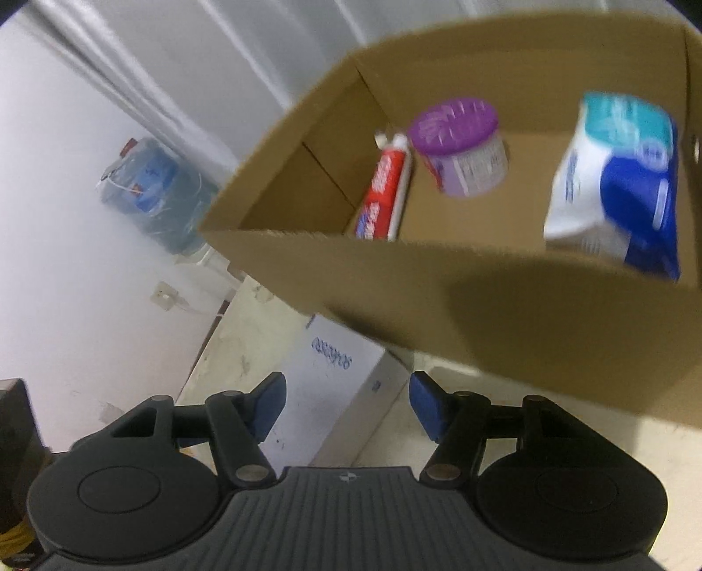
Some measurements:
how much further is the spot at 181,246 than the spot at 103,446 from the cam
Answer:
roughly 37.0 inches
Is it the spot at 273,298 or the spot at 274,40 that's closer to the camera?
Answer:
the spot at 273,298
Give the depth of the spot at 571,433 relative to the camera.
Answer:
roughly 2.5 inches
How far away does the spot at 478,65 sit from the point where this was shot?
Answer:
roughly 8.0 inches
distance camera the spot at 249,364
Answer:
roughly 10.7 inches
